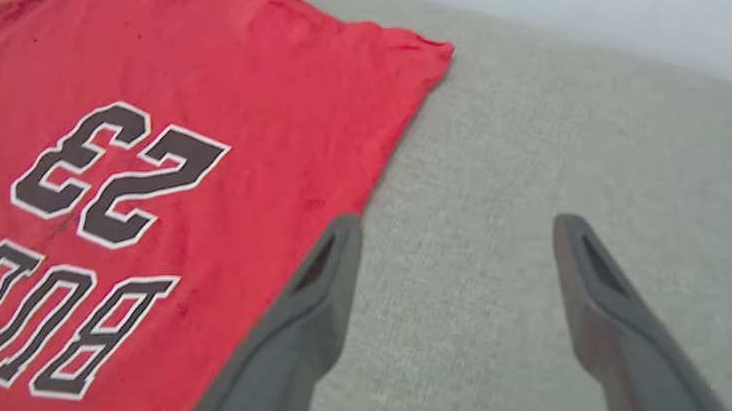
- I want to know how far the spot at pixel <414, 160> is from the camera. Use cm. A rough figure will do. Number only.
= 30
- Find the distance between the spot at pixel <533, 366> and the spot at pixel <236, 24>. Use cm. A rough figure will do. Number only.
= 32
- Order the spot at pixel <533, 366> and the spot at pixel <361, 168> by distance to the camera: which is closest?
= spot at pixel <533, 366>
- I'd like the distance from the camera to the spot at pixel <177, 206>. Use cm. A rough figure will do. Number only.
= 29
